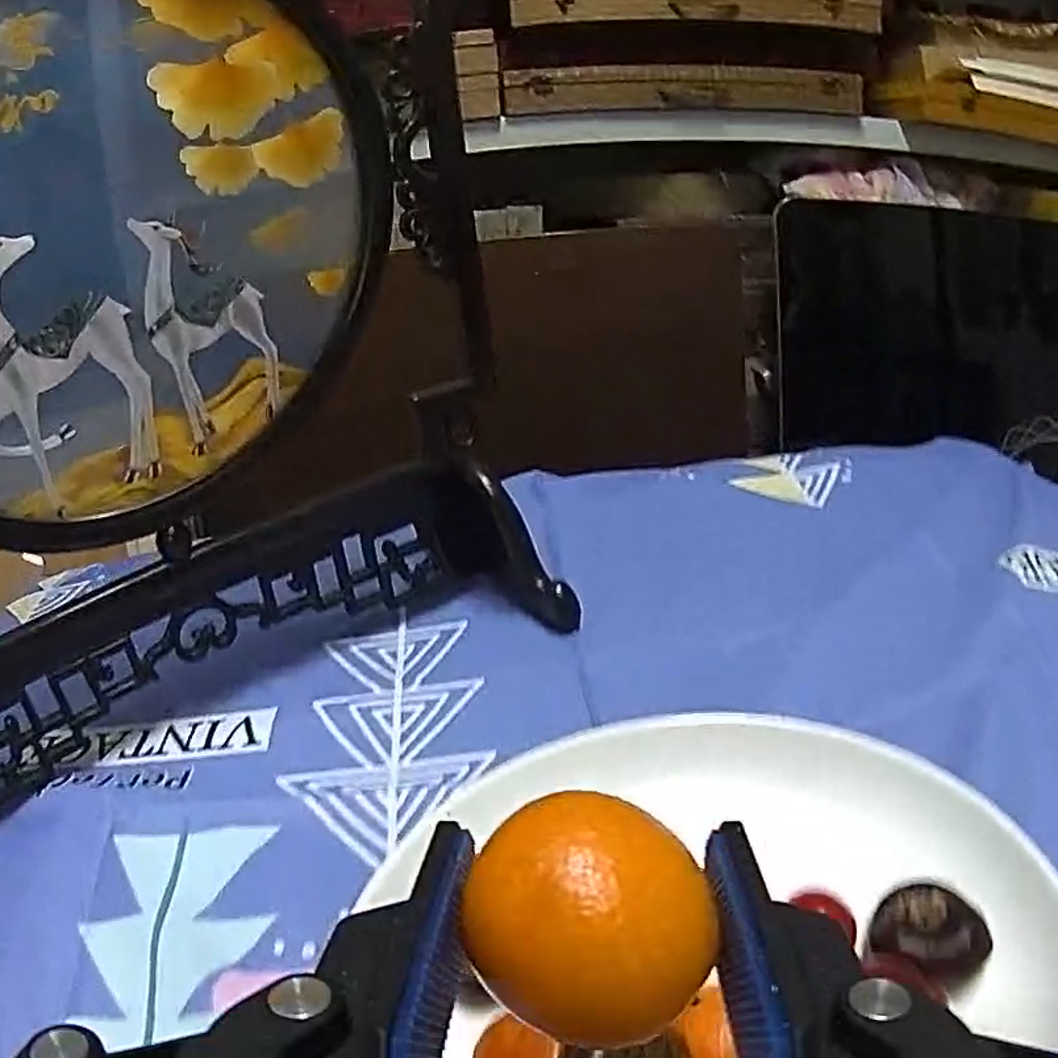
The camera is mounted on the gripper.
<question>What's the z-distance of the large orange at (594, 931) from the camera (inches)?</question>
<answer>About 3.7 inches.</answer>
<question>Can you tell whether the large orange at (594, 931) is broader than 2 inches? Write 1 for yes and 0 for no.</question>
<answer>0</answer>
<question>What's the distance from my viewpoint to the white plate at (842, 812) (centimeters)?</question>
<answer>About 31.3 centimeters.</answer>
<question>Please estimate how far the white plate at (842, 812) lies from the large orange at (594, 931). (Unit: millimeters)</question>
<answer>About 244 millimeters.</answer>
